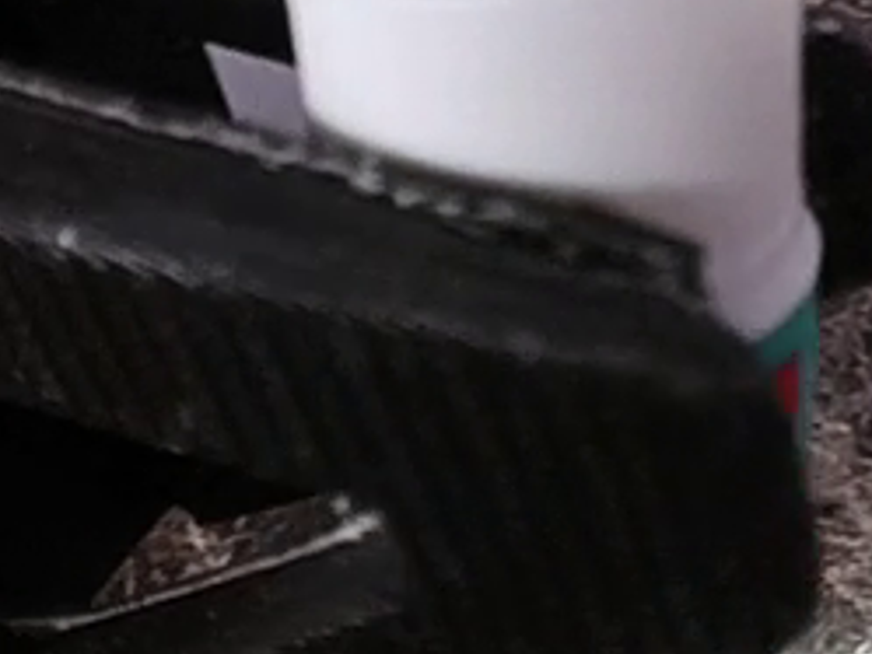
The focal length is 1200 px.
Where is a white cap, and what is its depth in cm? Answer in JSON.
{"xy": [576, 29], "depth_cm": 4.4}
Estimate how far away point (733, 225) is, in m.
0.050
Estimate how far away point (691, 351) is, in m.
0.040
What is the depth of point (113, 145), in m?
0.045
